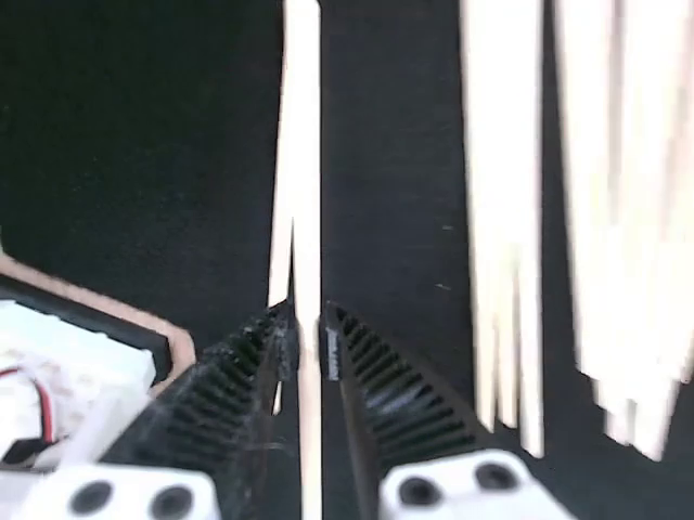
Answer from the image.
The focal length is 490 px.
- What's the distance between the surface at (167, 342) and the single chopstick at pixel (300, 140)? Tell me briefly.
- 8.3 centimetres or so.
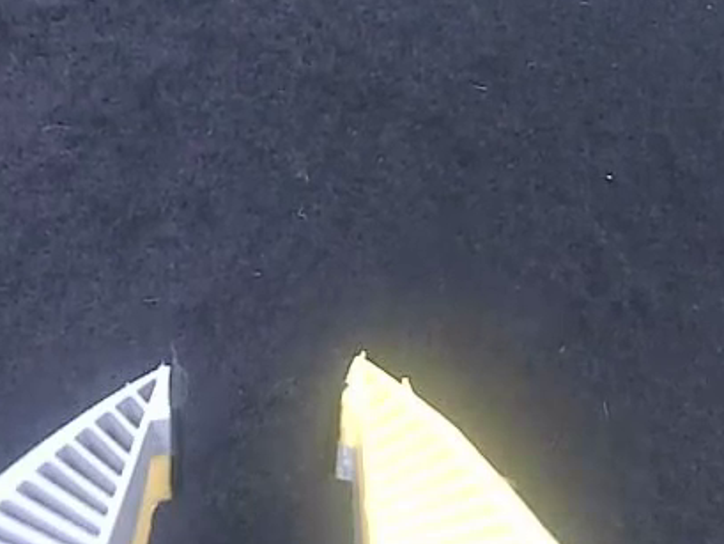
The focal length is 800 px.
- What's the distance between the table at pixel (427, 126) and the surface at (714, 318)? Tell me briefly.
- 8.8 centimetres or so.
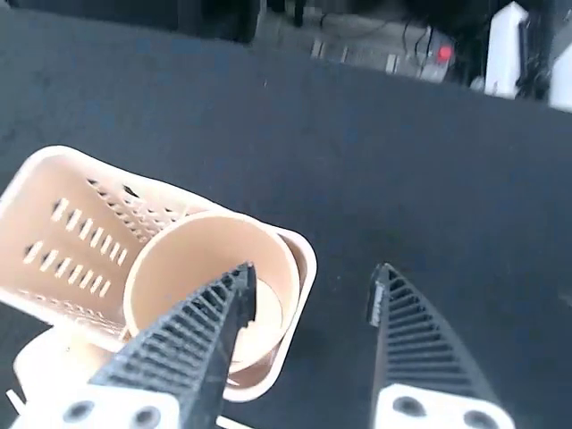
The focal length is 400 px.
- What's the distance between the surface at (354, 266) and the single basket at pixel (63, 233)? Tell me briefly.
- 21.4 centimetres or so.
